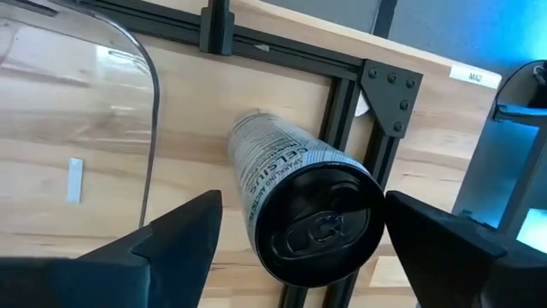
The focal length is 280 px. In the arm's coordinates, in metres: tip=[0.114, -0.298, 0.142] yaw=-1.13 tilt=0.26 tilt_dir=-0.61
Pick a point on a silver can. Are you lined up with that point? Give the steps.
Silver can: pixel (299, 201)
Spot straight below the gripper: (304, 202)
Gap right in the picture ≈ -0.004 m
Gap up in the picture ≈ 0.003 m
Picture right, in the arm's axes = (cos(yaw), sin(yaw)) = (cos(-1.13), sin(-1.13)) = (0.427, -0.904)
Picture up, in the arm's axes = (-sin(yaw), cos(yaw)) = (0.904, 0.427)
Move = gap right × picture right + gap up × picture up = -0.004 × (0.427, -0.904) + 0.003 × (0.904, 0.427) = (0.001, 0.005) m
Goal = tip + move = (0.114, -0.298) + (0.001, 0.005) = (0.115, -0.293) m
Distance to move = √(0.001² + 0.005²) = 0.005 m
Lined up (within 0.02 m)? 0.005 < 0.02, so yes
